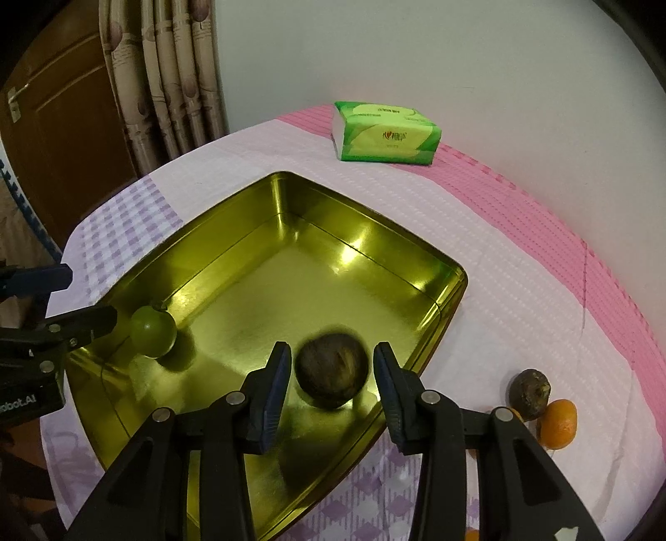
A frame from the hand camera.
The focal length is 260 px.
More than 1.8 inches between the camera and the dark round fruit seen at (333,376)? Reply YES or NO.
YES

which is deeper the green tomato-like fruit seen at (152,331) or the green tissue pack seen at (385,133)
the green tissue pack

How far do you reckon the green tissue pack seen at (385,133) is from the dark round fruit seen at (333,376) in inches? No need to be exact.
~11 inches

